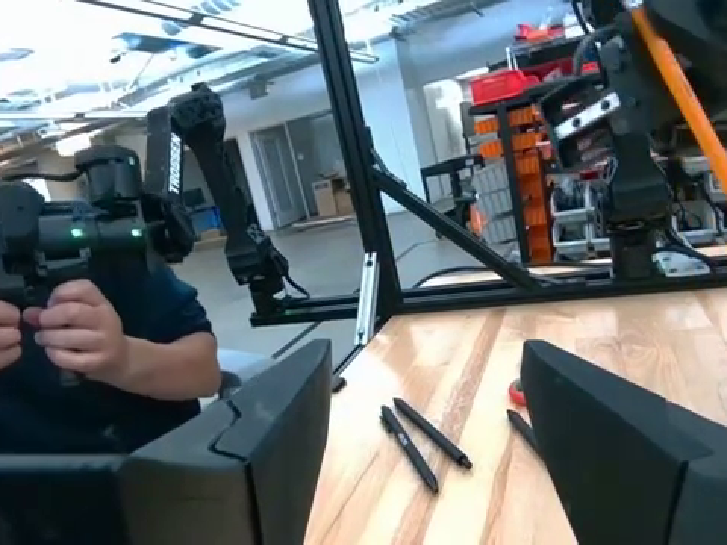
Please report the distance between the lens and the spot at pixel column 300, row 147. Answer: 16.5 feet.
Distance from camera: which is greater, the spot at pixel column 43, row 371 or the spot at pixel column 305, row 171? Answer: The spot at pixel column 305, row 171.
From the camera, how far is the spot at pixel column 277, row 43? Answer: 16.0 feet.
Estimate the camera's range to the spot at pixel column 264, row 473. Answer: 0.2 feet.
What's the depth to the spot at pixel column 552, row 320? Answer: 2.0 feet.
camera to the spot at pixel column 453, row 28 distance pls Answer: 15.3 feet.
